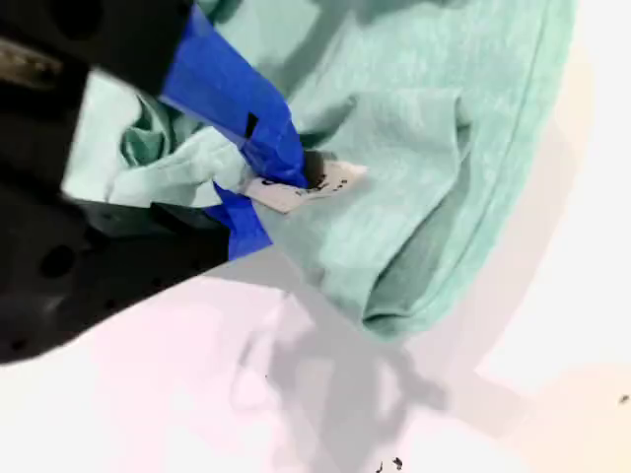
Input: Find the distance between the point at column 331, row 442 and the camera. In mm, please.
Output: 130 mm.
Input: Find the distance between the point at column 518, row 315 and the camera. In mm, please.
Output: 101 mm.
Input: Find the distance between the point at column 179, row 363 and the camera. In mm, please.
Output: 184 mm.
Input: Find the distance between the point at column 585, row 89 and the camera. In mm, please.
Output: 96 mm.
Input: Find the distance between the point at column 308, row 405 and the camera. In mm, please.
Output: 137 mm.
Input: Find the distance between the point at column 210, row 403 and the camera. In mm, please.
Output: 169 mm.
